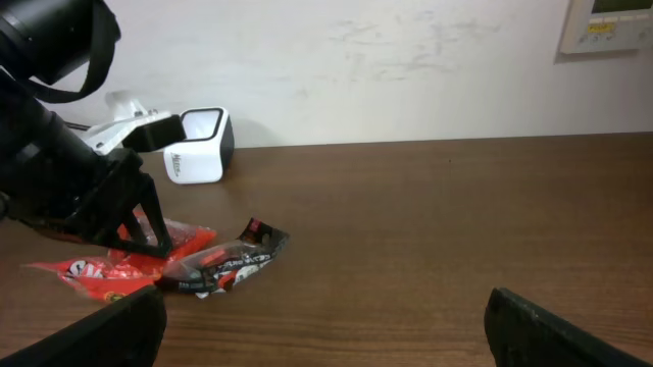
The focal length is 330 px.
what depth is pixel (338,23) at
526 millimetres

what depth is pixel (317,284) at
325 millimetres

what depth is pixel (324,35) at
536 millimetres

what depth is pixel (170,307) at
314 millimetres

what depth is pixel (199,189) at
517 millimetres

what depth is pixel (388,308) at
295 millimetres

